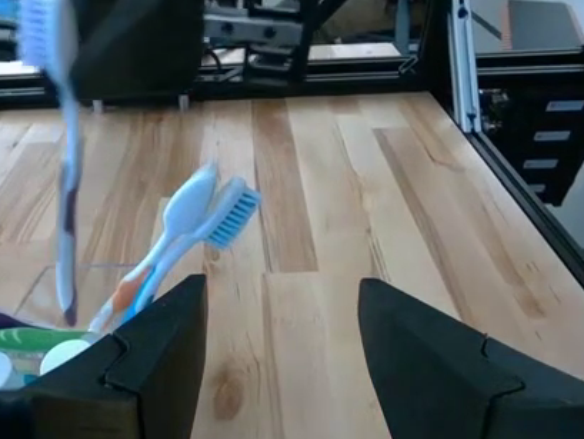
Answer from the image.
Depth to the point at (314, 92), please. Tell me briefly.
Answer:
Roughly 58.8 centimetres.
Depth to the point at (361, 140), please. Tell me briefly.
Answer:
Roughly 50.6 centimetres.
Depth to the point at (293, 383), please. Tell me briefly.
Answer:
Roughly 28.0 centimetres.
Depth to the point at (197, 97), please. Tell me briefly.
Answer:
Roughly 57.3 centimetres.
